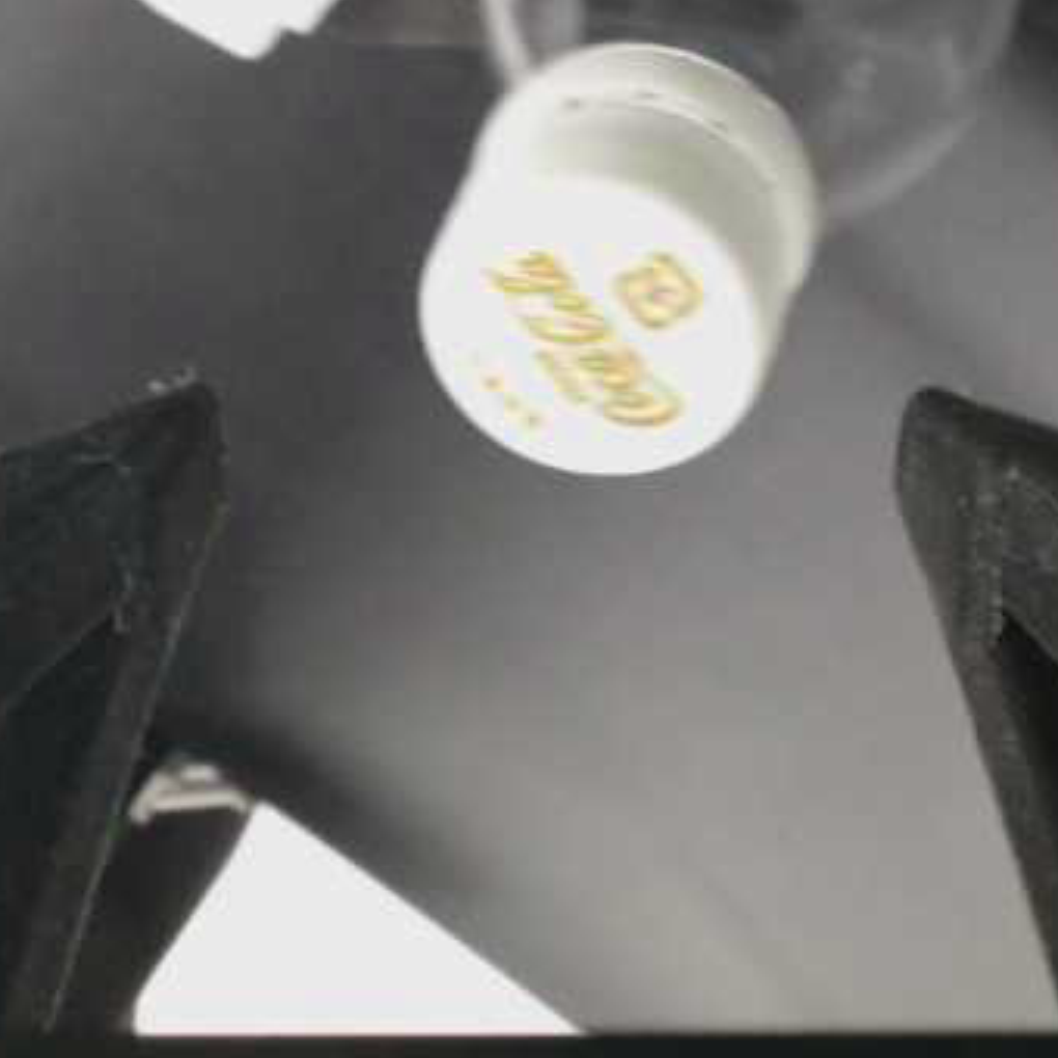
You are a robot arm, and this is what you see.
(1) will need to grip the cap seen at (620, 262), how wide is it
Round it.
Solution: 3 cm.
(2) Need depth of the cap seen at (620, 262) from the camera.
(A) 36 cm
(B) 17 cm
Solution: B
